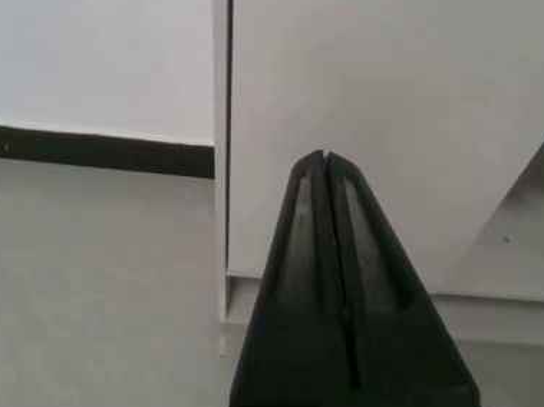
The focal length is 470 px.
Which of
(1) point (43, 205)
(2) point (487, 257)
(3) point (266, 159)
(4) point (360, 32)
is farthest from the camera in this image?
(1) point (43, 205)

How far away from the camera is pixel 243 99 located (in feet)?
0.911

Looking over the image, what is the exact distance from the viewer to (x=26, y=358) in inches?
20.00

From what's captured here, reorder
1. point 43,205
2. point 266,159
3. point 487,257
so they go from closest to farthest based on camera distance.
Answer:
1. point 266,159
2. point 487,257
3. point 43,205

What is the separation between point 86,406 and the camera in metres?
0.484

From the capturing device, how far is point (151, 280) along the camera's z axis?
22.60 inches

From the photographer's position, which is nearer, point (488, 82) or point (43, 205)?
point (488, 82)

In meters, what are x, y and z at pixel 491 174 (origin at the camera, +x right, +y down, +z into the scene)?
(0.150, -0.020, 0.317)

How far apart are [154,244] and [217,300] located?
0.111 m

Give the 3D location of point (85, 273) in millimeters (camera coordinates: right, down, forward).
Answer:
(-222, 82, 573)

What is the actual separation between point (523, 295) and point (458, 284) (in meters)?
0.067

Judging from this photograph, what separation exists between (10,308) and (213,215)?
0.837 feet

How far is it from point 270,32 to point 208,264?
39.3 centimetres

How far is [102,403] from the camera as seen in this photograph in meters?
0.487

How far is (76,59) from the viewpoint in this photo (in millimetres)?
544

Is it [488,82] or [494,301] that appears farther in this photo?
[494,301]

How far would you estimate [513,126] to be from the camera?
28.3cm

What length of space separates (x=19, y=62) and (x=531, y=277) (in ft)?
2.023

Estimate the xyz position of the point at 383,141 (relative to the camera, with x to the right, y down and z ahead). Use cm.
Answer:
(7.1, -4.0, 29.9)

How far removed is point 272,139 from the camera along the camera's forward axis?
302 mm

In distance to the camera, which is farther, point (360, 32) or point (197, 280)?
point (197, 280)

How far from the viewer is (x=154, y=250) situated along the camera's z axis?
1.964 feet

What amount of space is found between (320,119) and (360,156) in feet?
0.137
